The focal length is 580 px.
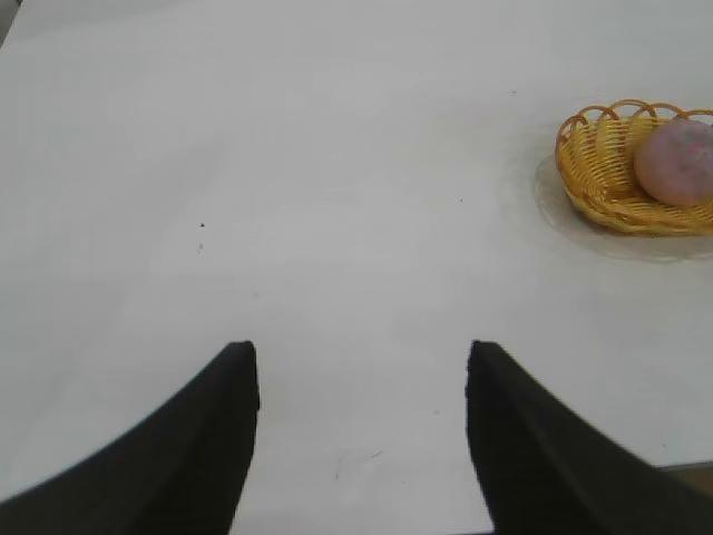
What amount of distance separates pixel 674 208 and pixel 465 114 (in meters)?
0.18

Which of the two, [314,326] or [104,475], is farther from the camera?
[314,326]

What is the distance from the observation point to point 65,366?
0.34 metres

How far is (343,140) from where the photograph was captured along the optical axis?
46.1 cm

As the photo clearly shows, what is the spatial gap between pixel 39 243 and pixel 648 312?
1.340 ft

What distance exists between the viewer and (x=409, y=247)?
0.40 metres

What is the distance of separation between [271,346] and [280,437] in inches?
2.23

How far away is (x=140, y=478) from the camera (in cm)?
7.2

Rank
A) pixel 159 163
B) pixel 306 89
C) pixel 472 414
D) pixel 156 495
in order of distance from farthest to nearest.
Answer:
pixel 306 89 > pixel 159 163 > pixel 472 414 > pixel 156 495

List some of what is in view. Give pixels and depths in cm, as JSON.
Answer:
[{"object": "peach", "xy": [676, 163], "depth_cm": 39.1}, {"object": "basket", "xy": [591, 178], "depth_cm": 42.0}]

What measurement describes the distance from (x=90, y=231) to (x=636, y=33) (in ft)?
1.72

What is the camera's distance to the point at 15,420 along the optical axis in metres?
0.32

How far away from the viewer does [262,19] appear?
0.55m

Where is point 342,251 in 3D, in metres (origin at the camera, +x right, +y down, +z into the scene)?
(-0.015, -0.001, 0.398)

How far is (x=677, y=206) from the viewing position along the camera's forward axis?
40.9 centimetres

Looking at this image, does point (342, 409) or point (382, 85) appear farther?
point (382, 85)

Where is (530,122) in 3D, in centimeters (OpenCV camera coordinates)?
(14.1, -11.0, 48.6)

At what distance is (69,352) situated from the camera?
0.35 meters
